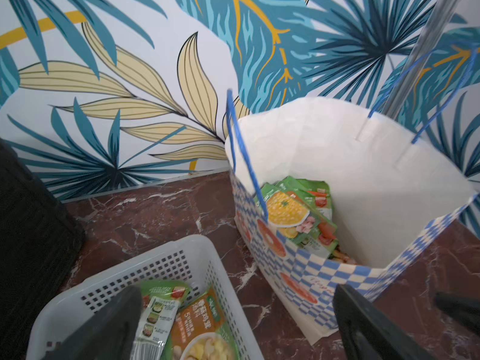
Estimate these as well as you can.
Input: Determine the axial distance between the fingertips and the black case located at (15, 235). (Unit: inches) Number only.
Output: 7.1
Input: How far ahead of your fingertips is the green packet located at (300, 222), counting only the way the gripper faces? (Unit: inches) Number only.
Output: 10.3
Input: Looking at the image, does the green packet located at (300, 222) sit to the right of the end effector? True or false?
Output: True.
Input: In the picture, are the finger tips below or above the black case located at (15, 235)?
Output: Below.
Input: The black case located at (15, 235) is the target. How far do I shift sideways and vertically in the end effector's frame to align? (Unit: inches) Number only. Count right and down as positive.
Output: (-13.5, 5.0)
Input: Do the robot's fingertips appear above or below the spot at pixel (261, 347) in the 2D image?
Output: Above.
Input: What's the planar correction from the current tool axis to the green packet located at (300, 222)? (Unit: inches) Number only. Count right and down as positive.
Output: (5.0, 6.6)
